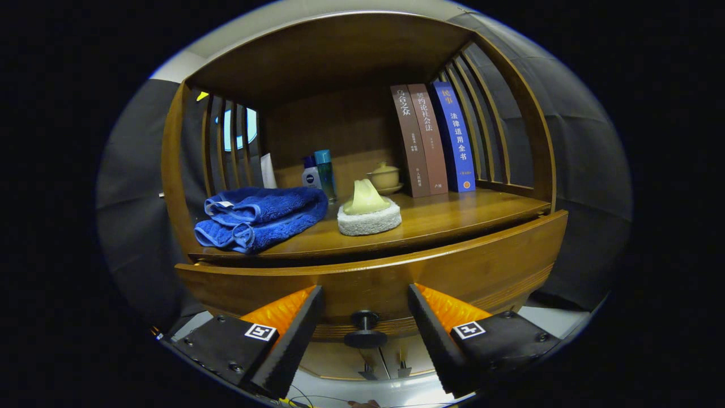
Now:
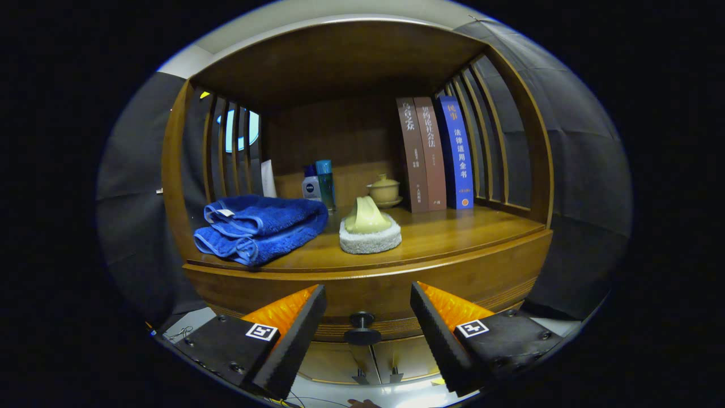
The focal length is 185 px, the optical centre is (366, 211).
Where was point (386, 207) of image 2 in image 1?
[386, 193]
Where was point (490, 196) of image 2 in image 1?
[492, 178]
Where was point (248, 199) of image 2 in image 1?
[248, 191]
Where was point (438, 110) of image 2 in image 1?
[432, 95]
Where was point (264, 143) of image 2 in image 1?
[263, 139]
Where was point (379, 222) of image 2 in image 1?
[377, 202]
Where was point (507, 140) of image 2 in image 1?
[506, 125]
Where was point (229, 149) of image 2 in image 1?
[228, 148]
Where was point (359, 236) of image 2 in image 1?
[357, 217]
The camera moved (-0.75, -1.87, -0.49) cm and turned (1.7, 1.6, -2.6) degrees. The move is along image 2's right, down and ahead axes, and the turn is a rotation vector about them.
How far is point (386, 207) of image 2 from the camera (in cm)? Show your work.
Match in image 1: (386, 193)
Lens distortion: small
With the camera's turn undone = (386, 193) rotated by (-1.7, -1.6, 2.6) degrees = (381, 199)
Parallax in y = 199 - 207 = -8 px, too small to triangulate
Depth by eye: about 41.3 cm
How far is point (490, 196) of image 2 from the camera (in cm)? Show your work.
Match in image 1: (492, 178)
Lens distortion: too large to triangulate
Depth by eye: about 30.8 cm
